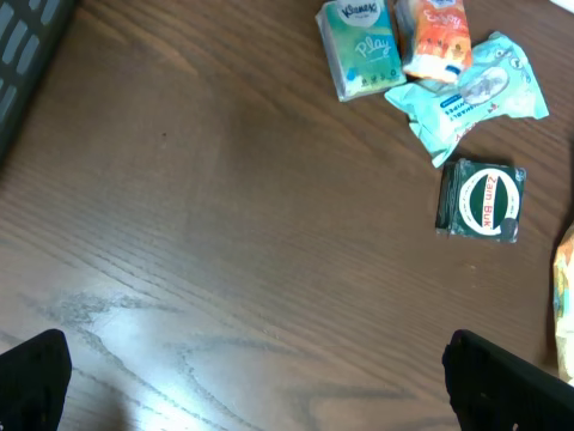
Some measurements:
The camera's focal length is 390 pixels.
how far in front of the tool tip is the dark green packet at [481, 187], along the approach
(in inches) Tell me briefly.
Estimated 9.0 inches.
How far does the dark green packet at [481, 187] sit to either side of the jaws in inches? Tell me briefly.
About 7.5 inches right.
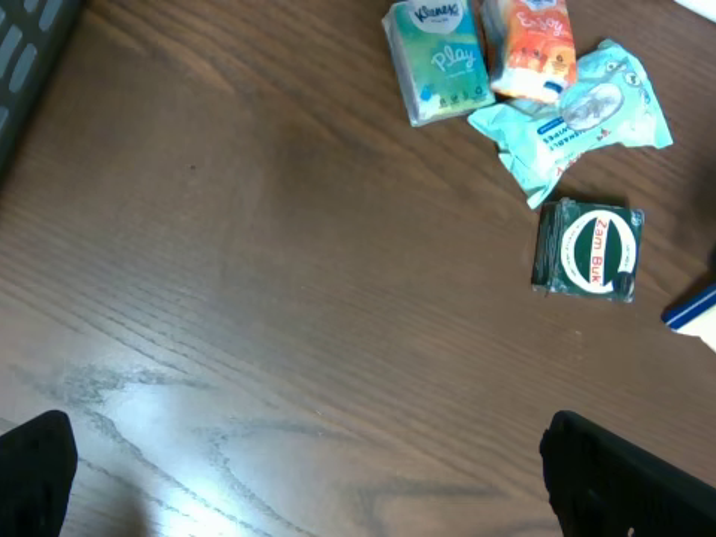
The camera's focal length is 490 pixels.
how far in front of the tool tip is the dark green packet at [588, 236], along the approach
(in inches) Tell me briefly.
Estimated 9.0 inches.
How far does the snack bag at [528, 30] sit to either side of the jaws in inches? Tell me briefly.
About 5.3 inches right.
